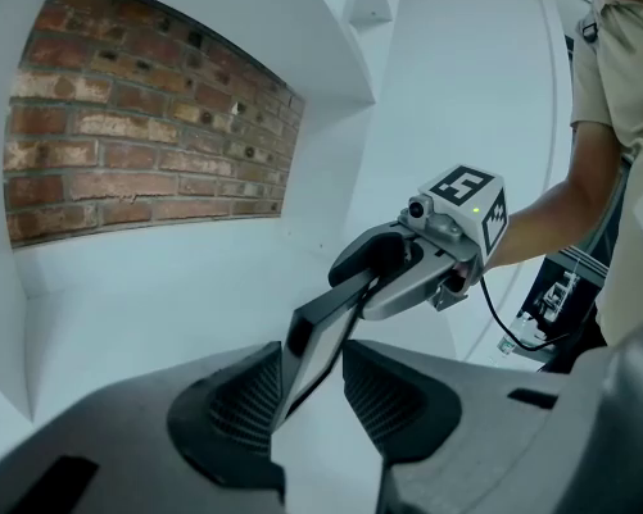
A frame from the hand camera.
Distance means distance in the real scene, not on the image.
(1) How far is the point at (410, 222) located from the point at (304, 318)? Tell me briefly.
Solution: Looks like 16.9 cm.
(2) How far is the point at (466, 174) located from the point at (404, 214)? Tell me briefly.
Solution: Looks like 8.4 cm.
(3) How far is the point at (363, 123) located from the point at (143, 218)? Tell me briefly.
Solution: Looks like 66.9 cm.
(4) Is the point at (410, 222) more than 30 cm from where the picture was taken?
Solution: No.
